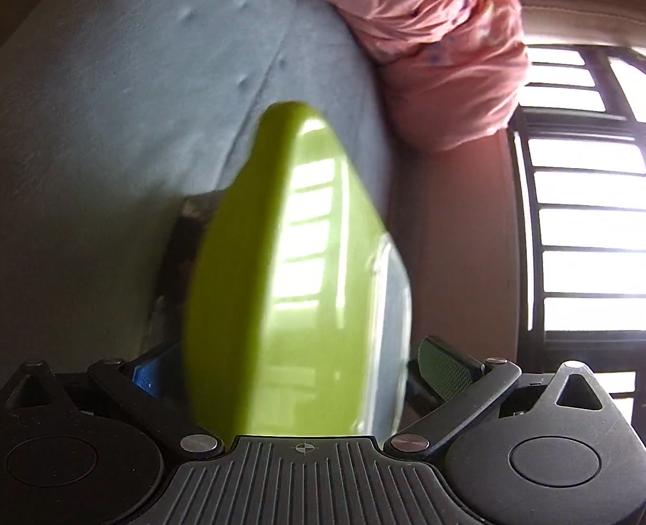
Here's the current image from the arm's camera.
Tell me the distance from the camera to the spot at pixel (489, 372). Roughly is fine.
4 in

Determine whether the spot at pixel (141, 157) is positioned at a distance of less than 20 in from the camera.
Yes

Find which of the spot at pixel (484, 225) and the spot at pixel (149, 160) lies farther from the camera.
The spot at pixel (484, 225)

Relative to the camera, is the spot at pixel (58, 381) nearer than the spot at pixel (31, 105)?
Yes

Tell me the distance from the viewpoint to the spot at pixel (85, 43). Roughly is fine.
7 in

